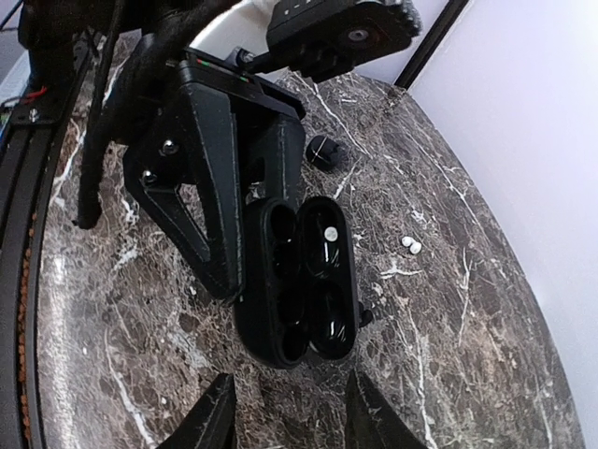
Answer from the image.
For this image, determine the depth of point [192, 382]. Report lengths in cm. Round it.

about 22 centimeters

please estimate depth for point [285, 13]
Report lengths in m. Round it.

about 0.10 meters

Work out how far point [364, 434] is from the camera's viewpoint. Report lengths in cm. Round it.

about 8 centimeters

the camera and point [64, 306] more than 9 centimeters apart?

yes

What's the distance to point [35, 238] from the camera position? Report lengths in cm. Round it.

about 22 centimeters

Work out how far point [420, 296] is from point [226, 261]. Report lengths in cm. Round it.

about 31 centimeters

